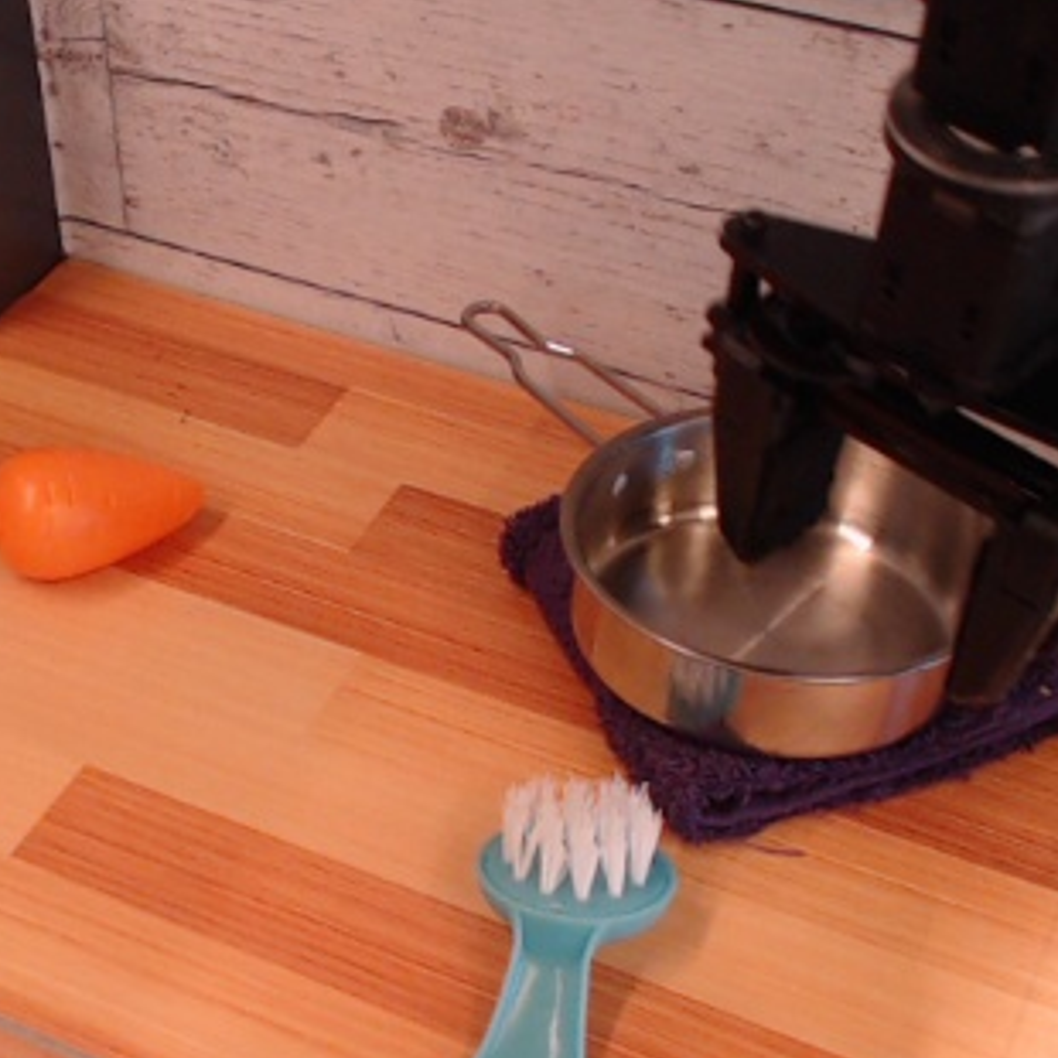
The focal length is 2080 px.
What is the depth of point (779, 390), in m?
0.40
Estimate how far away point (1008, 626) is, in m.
0.38
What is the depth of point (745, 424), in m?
0.40
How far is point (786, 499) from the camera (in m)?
0.42
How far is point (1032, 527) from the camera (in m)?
0.36
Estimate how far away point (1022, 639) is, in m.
0.38
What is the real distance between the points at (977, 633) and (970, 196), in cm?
8.9
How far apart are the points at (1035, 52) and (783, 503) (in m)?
0.12
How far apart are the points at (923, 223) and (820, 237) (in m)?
0.04
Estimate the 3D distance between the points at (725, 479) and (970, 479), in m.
0.05
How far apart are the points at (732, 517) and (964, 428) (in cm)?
5.5
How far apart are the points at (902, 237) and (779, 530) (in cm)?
8.8
